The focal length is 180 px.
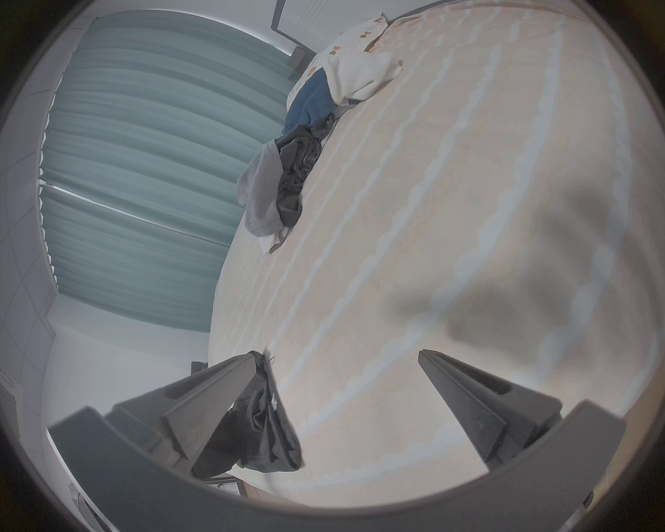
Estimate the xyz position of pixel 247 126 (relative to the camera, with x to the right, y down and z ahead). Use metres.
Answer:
(-0.647, -1.061, 1.078)

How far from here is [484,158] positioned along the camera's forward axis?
0.104 m

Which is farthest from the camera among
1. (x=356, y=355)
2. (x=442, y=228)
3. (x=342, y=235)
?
(x=342, y=235)

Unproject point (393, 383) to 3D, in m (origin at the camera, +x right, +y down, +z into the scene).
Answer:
(0.049, 0.093, 0.124)

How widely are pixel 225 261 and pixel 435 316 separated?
1528mm

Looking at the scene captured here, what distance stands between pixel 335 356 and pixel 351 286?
7.7 centimetres

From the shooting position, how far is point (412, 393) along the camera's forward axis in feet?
0.359

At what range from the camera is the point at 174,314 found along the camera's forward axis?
1.867 metres

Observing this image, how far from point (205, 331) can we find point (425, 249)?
3078 millimetres

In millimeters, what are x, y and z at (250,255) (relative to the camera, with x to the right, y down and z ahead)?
(-291, -37, 609)

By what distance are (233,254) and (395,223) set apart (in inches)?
42.11

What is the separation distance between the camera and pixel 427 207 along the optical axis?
14.1cm

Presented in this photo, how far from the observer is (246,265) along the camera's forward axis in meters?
0.633

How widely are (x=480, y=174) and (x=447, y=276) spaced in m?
0.087

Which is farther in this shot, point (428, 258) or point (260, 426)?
point (260, 426)

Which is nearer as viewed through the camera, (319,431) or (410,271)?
(410,271)

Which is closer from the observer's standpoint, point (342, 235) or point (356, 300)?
point (356, 300)

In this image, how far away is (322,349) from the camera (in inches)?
7.83

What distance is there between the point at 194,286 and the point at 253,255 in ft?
5.955

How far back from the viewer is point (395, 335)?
13.6 centimetres

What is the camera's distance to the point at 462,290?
0.105 metres

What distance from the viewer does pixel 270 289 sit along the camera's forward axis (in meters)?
0.372

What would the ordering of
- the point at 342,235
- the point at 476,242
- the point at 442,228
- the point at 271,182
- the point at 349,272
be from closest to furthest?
1. the point at 476,242
2. the point at 442,228
3. the point at 349,272
4. the point at 342,235
5. the point at 271,182
